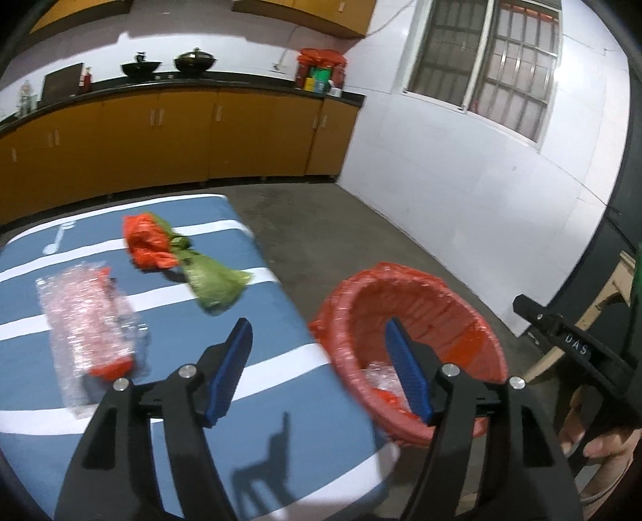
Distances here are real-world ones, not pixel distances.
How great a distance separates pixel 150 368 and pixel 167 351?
2.6cm

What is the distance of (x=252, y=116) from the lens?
1.402 m

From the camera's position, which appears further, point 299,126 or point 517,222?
point 299,126

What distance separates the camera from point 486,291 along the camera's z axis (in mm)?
1243

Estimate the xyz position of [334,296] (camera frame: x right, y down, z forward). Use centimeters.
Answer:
(1.9, 4.5, 32.6)

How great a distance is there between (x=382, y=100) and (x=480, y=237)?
1257 millimetres

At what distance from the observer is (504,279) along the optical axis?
3.710 feet

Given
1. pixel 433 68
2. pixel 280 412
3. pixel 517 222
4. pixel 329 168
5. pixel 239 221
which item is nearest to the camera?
pixel 280 412

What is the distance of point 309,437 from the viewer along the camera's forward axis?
0.559 feet

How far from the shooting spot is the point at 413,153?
1.497m

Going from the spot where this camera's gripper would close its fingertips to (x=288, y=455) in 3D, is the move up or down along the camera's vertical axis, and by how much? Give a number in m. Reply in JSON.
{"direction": "down", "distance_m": 0.122}

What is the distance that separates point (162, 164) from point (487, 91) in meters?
2.222

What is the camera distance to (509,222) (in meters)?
1.055

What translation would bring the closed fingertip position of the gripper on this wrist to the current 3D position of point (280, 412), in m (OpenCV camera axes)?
(-0.034, 0.096, 0.053)

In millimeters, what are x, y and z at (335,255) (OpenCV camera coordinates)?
(78, -35, 1295)

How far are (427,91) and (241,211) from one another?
5.456ft

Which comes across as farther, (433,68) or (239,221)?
(433,68)

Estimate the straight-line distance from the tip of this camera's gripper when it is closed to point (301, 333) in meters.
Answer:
0.138

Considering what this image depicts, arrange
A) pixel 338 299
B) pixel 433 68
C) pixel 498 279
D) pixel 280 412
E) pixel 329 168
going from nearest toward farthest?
pixel 280 412
pixel 338 299
pixel 498 279
pixel 433 68
pixel 329 168

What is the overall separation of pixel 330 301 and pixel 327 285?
2.555 ft

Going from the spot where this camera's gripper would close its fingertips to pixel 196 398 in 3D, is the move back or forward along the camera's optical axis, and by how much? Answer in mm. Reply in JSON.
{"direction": "back", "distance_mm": 71}

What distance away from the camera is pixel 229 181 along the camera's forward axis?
1725 millimetres

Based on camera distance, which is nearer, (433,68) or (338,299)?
(338,299)

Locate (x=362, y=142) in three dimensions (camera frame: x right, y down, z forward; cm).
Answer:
(34.6, -99.6, 185.3)

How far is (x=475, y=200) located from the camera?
47.81 inches

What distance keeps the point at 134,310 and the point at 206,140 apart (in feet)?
4.940

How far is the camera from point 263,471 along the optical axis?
0.137 meters
